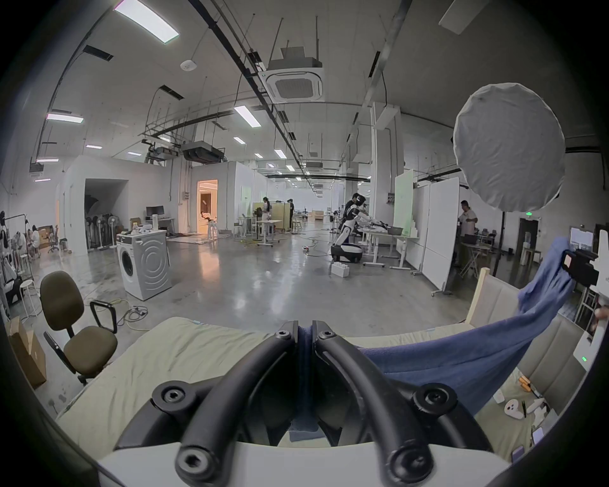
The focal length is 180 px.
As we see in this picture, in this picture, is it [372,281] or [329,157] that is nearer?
[372,281]

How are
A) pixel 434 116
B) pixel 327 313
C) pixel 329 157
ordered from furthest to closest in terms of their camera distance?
pixel 329 157, pixel 434 116, pixel 327 313

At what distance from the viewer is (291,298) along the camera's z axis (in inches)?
91.54

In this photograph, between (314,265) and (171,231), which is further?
(171,231)

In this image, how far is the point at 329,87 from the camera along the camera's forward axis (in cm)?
406.2

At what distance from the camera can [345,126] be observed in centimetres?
587.2

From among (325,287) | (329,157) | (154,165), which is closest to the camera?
(325,287)

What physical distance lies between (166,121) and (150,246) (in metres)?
6.32

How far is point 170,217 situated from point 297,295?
6.55 m

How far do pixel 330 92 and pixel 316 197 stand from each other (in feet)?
13.17

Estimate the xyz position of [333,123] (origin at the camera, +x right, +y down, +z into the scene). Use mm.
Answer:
(1095, -4633, 5864)

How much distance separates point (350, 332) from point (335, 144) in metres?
7.34

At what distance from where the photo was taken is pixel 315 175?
720.1cm

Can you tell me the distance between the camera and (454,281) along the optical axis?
2.74 metres

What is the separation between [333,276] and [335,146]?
6.11 metres

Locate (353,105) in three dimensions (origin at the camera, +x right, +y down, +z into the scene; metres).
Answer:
(1.657, -4.725, 4.841)

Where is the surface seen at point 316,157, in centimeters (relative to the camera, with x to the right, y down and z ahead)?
(53.0, -387.7, 749.9)

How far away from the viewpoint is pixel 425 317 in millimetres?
1729

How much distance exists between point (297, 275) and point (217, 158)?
5.97 meters

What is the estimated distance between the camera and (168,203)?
5837 mm

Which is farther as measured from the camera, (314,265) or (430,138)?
(430,138)

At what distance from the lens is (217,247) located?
4.92 m

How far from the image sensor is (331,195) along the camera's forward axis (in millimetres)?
7019
